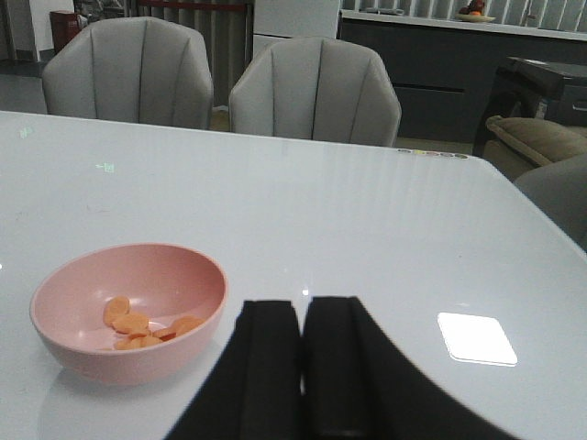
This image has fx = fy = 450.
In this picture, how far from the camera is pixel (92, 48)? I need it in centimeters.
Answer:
128.2 cm
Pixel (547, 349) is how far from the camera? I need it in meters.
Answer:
0.404 m
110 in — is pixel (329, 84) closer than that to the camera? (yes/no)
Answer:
Yes
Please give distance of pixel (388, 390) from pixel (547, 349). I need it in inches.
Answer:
15.7 in
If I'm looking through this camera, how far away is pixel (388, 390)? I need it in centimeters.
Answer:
7.7 cm
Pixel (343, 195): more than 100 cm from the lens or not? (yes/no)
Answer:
No
